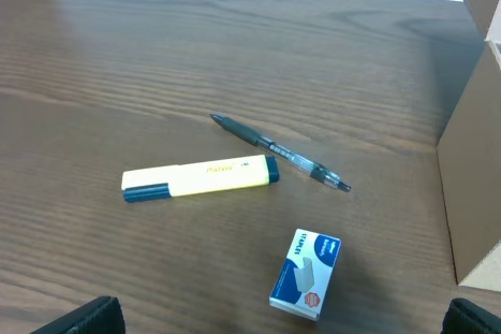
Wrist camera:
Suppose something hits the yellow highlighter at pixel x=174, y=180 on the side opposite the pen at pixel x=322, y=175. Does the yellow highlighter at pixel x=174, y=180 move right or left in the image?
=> Right.
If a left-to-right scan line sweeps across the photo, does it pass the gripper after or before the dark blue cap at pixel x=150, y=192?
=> After.
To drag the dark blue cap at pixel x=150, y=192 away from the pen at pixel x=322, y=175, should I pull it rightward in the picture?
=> No.
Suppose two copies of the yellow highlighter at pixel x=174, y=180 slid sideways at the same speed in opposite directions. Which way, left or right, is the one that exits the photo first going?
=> Left.
